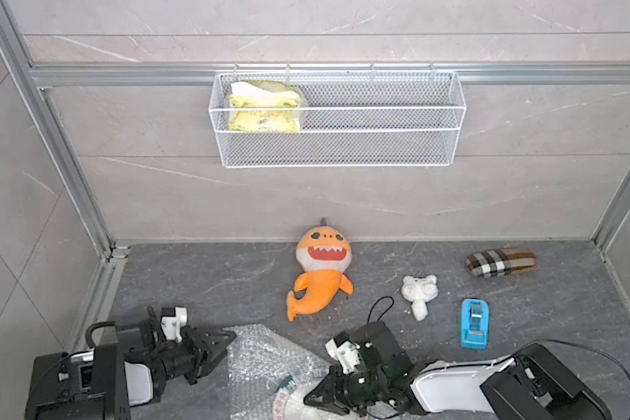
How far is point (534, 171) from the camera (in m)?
1.113
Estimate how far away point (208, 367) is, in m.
0.931
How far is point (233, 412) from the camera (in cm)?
94.6
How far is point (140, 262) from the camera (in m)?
1.200
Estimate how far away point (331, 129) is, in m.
0.894
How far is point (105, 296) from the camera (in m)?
1.164
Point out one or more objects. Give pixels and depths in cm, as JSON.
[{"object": "orange shark plush toy", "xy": [323, 251], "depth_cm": 110.1}, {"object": "white wire mesh basket", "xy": [260, 120], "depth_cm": 88.2}, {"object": "small white figurine", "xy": [419, 292], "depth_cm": 109.3}, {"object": "plaid brown pouch", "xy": [499, 262], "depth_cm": 114.3}, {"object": "blue toy car", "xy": [476, 320], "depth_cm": 103.4}, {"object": "yellow white cloth in basket", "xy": [257, 106], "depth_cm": 88.8}]
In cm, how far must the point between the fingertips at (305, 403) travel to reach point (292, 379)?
4.9
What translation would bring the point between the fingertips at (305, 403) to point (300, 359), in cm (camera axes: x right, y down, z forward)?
-0.9, -8.0, 1.7
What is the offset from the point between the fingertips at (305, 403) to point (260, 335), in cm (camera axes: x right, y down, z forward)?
-8.6, -12.2, 3.3
